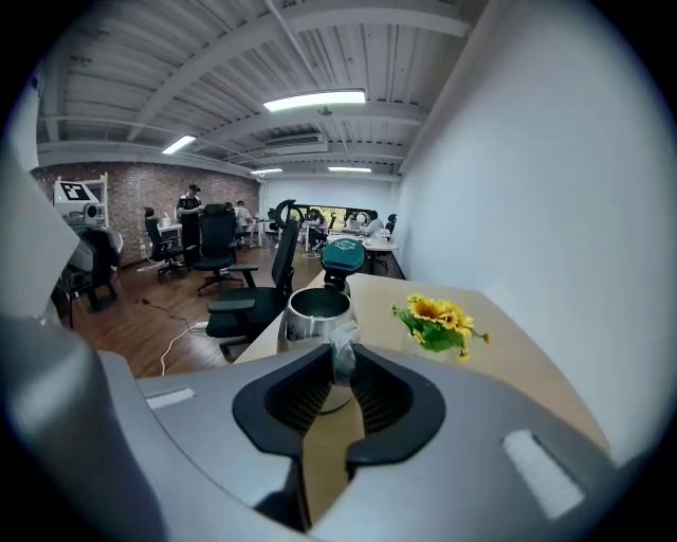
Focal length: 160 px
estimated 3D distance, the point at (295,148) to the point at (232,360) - 4.85 metres
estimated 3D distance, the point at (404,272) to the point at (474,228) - 2.43 metres
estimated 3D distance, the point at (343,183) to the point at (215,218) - 4.46 metres
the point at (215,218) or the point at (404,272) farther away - The point at (404,272)
